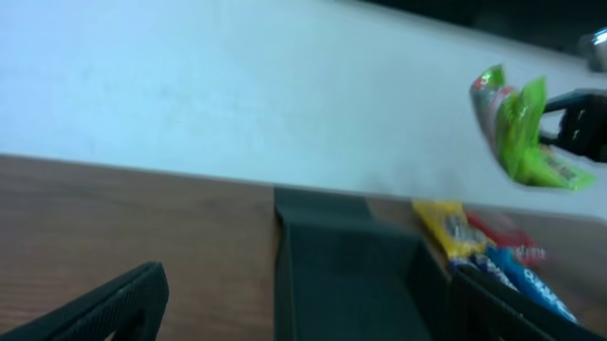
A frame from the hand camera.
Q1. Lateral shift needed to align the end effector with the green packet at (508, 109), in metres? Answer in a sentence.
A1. The side offset from the fingertips to the green packet at (508, 109) works out to 0.210 metres right.

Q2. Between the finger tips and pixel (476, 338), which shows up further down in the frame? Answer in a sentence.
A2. Pixel (476, 338) is further down in the frame.

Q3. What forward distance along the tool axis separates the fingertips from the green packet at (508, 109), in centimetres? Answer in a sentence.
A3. The forward distance from the fingertips along the approach axis to the green packet at (508, 109) is 24.2 centimetres.

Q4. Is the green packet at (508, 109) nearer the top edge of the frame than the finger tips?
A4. Yes.

